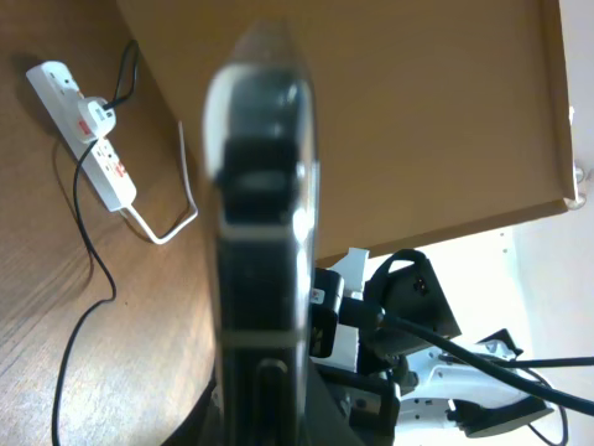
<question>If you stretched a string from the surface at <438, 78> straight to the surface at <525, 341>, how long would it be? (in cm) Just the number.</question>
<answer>300.2</answer>
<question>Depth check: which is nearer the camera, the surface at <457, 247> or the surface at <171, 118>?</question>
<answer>surface at <171, 118></answer>
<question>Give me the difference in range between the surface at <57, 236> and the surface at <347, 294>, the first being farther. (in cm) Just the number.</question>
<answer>24.8</answer>
